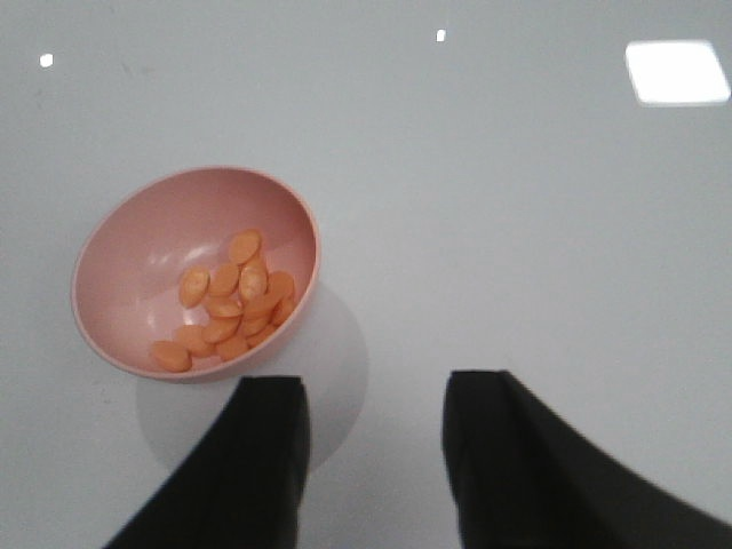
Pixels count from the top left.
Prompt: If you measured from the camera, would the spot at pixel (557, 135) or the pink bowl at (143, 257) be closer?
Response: The pink bowl at (143, 257).

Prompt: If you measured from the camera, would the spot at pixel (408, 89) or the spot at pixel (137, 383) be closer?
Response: The spot at pixel (137, 383).

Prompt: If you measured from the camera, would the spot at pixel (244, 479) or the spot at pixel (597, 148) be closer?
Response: The spot at pixel (244, 479).

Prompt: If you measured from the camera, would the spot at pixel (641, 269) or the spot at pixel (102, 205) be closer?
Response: The spot at pixel (641, 269).

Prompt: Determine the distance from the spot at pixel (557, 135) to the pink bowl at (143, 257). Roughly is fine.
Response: 12 in.

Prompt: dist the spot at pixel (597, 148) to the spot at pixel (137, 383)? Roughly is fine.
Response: 14 in.

